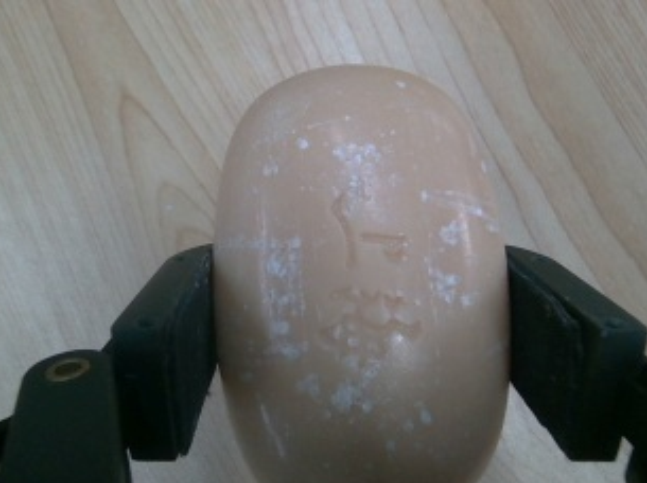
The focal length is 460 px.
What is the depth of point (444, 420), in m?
0.069
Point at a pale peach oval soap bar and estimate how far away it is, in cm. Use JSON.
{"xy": [361, 270], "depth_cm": 7.0}
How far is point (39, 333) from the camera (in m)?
0.135
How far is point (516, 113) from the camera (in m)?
0.138
